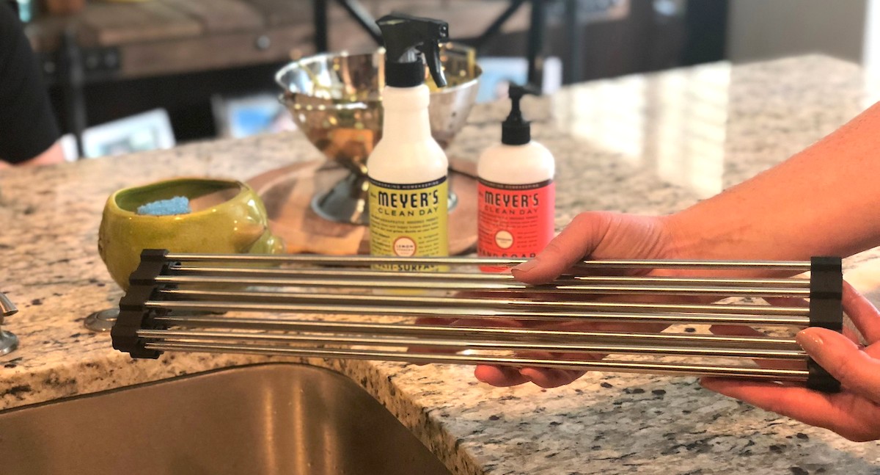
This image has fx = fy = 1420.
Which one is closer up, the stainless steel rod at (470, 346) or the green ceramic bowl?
That would be the stainless steel rod.
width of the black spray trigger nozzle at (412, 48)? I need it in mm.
Roughly 56mm.
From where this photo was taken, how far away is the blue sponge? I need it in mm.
Around 1159mm.
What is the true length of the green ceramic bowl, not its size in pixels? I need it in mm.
Estimated 137mm.
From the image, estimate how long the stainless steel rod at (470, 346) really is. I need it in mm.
I'd say 454mm.
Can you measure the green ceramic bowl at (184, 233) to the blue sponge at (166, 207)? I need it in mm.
My estimate is 39mm.
